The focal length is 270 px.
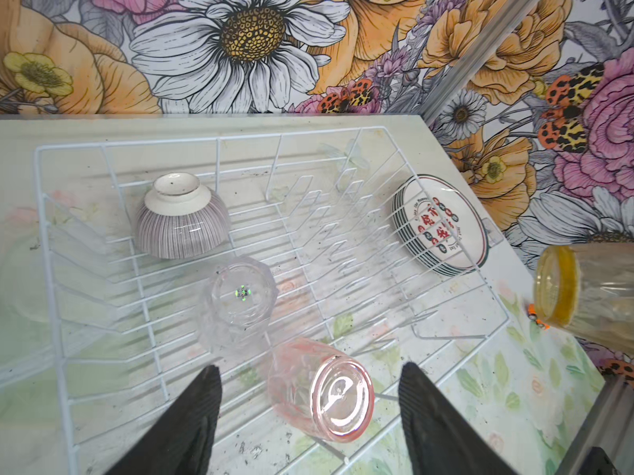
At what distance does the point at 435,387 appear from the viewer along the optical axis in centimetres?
8.2

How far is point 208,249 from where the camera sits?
313mm

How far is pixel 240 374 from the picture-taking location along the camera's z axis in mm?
315

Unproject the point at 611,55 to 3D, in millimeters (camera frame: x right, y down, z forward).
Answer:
(547, -317, 498)

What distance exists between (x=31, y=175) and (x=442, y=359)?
61.2cm

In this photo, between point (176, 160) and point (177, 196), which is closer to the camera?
point (177, 196)

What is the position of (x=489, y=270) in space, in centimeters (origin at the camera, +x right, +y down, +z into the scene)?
(36.4, 6.3, 57.4)

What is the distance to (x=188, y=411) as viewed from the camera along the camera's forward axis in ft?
0.240

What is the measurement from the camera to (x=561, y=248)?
0.215 meters

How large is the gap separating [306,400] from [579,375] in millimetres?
615

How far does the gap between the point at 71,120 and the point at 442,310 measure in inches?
25.17

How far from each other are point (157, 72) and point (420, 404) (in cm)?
50.1

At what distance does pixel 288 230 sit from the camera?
16.75 inches

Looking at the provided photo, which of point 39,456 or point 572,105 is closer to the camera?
point 39,456

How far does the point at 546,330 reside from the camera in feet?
1.830

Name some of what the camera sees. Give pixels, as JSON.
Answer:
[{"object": "white wire dish rack", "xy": [188, 144]}]

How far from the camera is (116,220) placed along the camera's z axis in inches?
13.15

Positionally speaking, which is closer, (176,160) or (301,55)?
(176,160)
